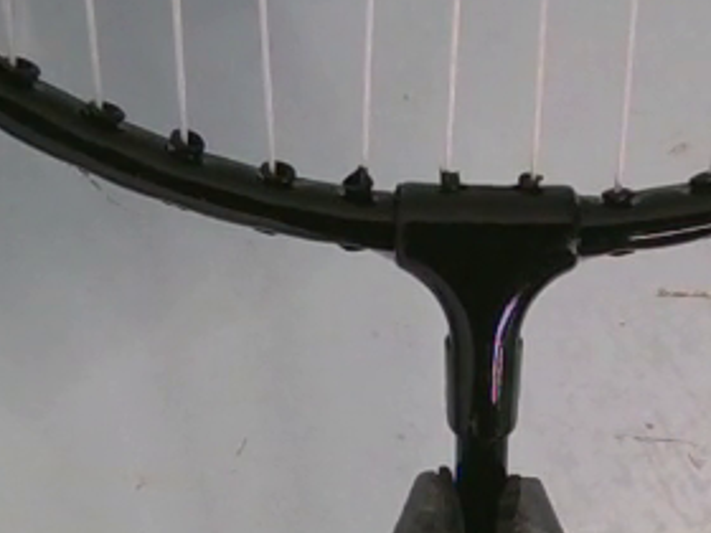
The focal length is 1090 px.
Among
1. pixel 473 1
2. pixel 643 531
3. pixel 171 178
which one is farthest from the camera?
pixel 643 531

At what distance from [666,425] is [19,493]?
0.12m

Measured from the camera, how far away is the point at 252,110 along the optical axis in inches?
7.33

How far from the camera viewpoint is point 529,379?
197 mm

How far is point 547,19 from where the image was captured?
7.18 inches

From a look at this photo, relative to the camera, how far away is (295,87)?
18.5 cm

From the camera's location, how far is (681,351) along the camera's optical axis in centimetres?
19.5

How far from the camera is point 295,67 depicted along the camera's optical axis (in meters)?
0.18

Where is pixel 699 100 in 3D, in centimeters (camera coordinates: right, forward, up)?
(5.9, 18.5, 2.9)

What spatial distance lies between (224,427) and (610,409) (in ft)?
0.23

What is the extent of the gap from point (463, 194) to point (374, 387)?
0.08 meters

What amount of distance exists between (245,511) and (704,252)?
0.10m

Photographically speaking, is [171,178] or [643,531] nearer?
[171,178]

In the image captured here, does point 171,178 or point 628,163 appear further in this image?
point 628,163

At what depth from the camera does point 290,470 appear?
7.90 inches

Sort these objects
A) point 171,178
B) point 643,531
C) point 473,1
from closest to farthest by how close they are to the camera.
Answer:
point 171,178 < point 473,1 < point 643,531

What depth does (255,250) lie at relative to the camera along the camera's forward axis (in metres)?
0.19

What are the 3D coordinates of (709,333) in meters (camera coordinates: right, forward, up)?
(0.065, 0.195, -0.012)

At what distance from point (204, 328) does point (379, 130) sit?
4.6 cm

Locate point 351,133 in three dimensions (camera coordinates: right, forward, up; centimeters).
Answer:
(0.0, 18.7, 2.2)

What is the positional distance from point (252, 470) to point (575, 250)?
0.326 ft

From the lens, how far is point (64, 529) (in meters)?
0.20

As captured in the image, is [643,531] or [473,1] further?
[643,531]
